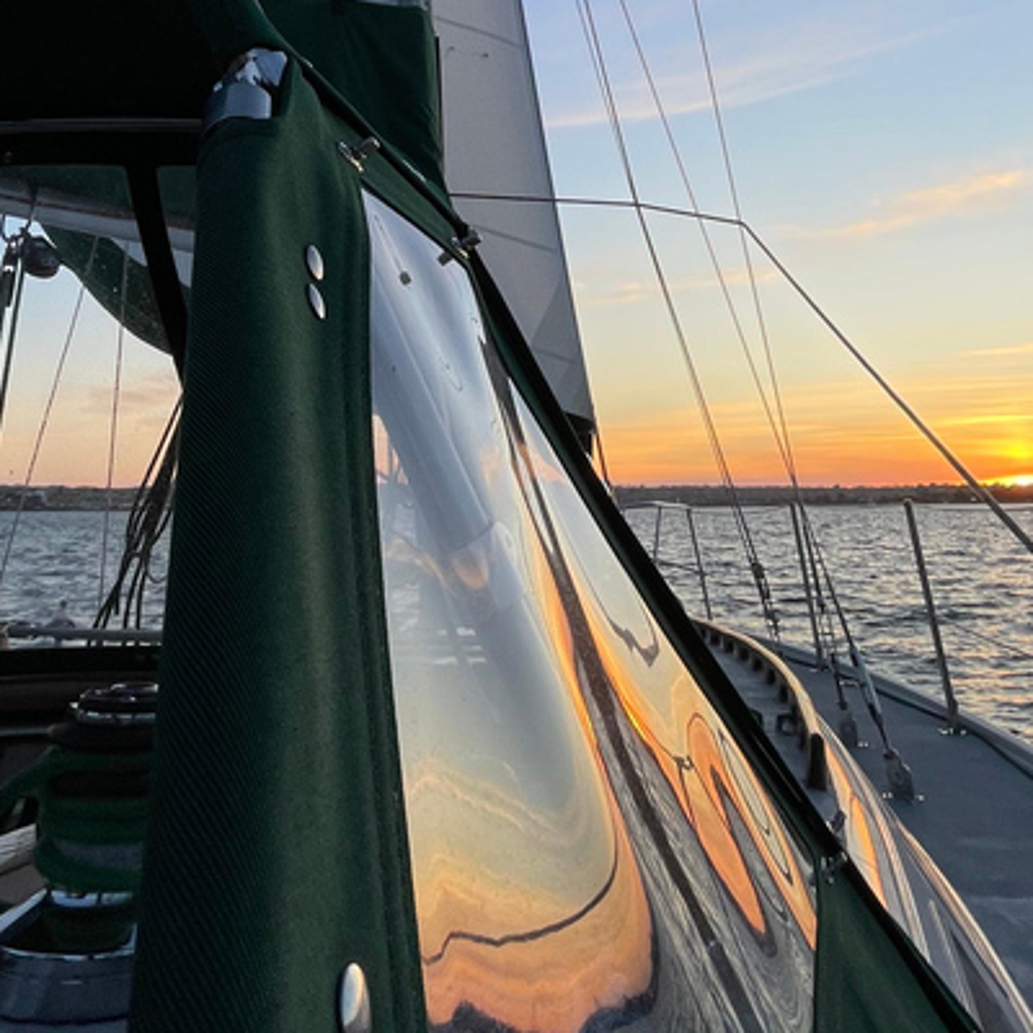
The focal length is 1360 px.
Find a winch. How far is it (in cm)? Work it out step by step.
Pixel: (81, 871)
Opposite edges: (42, 1021), (127, 685)
Apparent size = √((127 - 42)² + (1021 - 685)²) = 347 px
True size ≈ 19.0 cm
Depth = focal length · true size / apparent size = 1360 · 19.0 / 347 = 74.5 cm
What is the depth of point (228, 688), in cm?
54.2
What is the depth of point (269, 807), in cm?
52.8
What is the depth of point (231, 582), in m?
0.558
